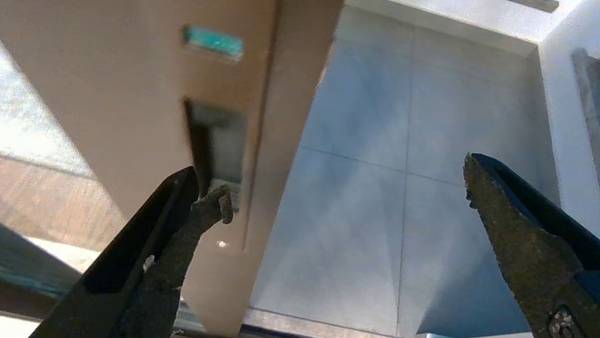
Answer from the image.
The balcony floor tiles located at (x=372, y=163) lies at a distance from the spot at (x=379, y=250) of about 0.4 m.
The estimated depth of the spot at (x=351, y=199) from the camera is 1.5 m.
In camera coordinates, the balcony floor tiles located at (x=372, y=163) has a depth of 1.6 m.
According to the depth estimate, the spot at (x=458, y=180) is 1.6 m from the camera.
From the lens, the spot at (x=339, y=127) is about 1.6 m away.
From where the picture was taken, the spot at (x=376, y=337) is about 1.3 m away.
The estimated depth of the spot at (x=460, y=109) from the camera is 1.8 m.
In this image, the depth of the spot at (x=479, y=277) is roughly 1.4 m.
